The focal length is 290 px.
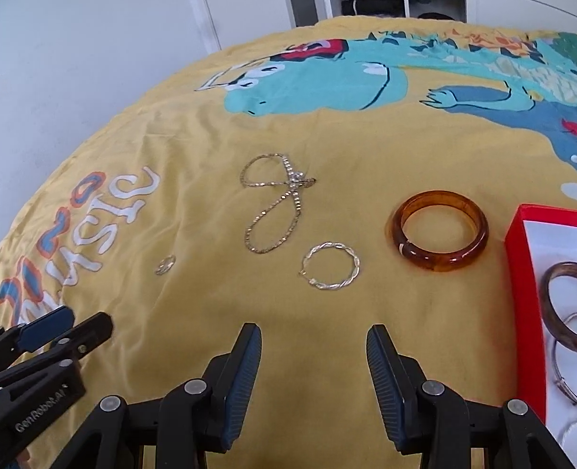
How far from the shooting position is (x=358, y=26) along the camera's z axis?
0.76m

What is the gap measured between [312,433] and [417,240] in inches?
5.91

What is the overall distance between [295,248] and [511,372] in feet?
0.57

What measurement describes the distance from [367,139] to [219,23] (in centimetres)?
222.7

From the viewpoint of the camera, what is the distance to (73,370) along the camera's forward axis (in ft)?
0.33

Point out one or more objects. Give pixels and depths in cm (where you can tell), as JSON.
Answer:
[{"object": "red box", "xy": [521, 265], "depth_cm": 14.2}, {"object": "twisted silver hoop", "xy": [331, 266]}, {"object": "small silver ring", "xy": [165, 265]}, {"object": "amber bangle", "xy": [441, 231]}, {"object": "chain necklace", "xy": [276, 203]}]

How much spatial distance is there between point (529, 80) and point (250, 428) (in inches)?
25.28

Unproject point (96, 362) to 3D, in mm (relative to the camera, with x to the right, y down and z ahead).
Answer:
(-163, 101, 189)

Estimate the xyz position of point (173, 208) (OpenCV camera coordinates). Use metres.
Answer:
(-0.124, -0.030, 0.300)

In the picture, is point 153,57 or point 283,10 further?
point 153,57

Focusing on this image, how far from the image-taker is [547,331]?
0.407 feet

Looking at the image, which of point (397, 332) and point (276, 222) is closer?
point (397, 332)

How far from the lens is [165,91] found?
707 mm

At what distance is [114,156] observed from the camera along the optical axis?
459mm

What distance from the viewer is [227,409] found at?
68 mm

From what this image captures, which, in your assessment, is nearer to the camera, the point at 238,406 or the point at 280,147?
the point at 238,406

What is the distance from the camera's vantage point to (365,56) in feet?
1.68

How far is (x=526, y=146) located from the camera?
0.761 ft
